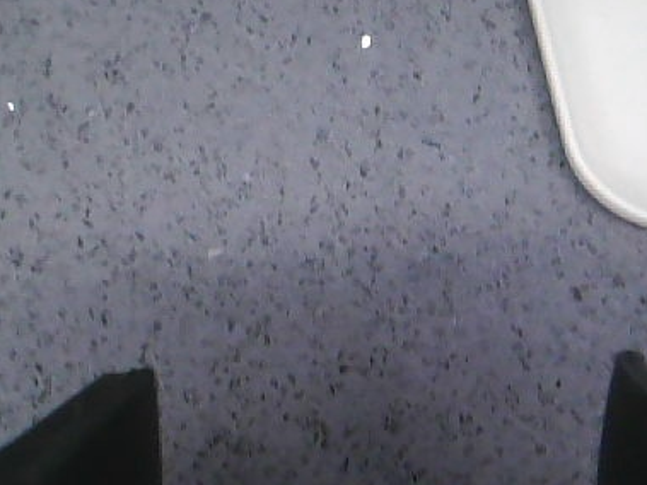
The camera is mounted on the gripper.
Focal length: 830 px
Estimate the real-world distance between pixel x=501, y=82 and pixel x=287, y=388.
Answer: Approximately 4.7 in.
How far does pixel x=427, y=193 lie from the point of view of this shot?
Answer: Approximately 10.1 in.
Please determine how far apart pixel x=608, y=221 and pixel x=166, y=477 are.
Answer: Approximately 5.9 in.
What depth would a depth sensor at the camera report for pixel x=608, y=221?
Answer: Approximately 10.0 in.
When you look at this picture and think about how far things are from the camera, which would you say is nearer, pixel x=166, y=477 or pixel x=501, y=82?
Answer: Pixel x=166, y=477.
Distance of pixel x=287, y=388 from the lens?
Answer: Approximately 9.4 in.
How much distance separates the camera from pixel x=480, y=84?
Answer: Approximately 10.6 in.
